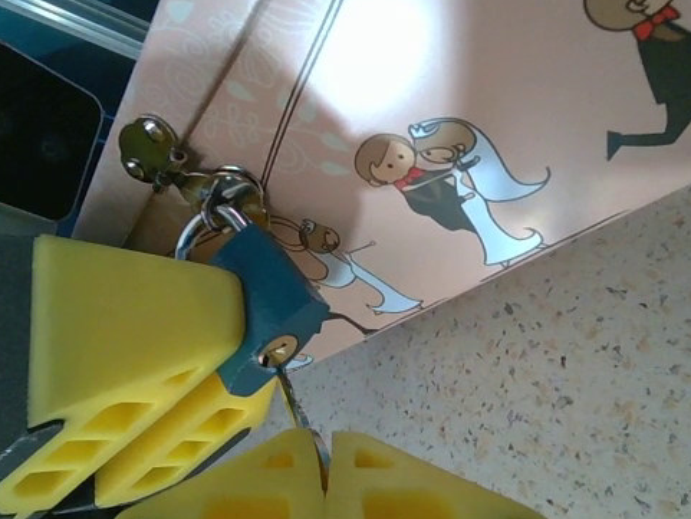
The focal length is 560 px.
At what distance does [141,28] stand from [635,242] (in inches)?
29.66

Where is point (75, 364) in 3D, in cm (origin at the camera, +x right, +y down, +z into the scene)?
(-4.4, 1.7, 9.0)

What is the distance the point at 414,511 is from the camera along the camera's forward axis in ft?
0.238

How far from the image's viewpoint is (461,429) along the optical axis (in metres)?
0.202

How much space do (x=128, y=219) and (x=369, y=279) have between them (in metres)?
0.061

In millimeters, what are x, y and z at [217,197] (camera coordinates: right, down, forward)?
(-26, -13, 114)

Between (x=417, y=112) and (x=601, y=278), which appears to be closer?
(x=417, y=112)

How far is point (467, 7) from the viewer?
0.267ft

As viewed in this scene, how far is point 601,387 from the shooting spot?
161 mm

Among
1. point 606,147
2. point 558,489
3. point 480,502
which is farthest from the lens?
point 558,489

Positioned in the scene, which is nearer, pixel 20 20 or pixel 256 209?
pixel 256 209

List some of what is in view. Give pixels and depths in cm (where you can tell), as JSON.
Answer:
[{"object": "key", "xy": [292, 401]}, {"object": "padlock", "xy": [269, 301], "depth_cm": 10.0}, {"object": "pink box", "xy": [503, 75], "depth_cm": 8.7}]

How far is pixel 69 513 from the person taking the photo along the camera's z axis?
13.5 cm

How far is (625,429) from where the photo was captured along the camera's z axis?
5.98 inches

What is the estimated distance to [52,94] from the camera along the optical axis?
16.0cm

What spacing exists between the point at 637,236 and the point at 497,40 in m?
0.104

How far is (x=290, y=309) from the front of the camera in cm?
9.8

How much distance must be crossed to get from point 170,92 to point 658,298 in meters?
0.133
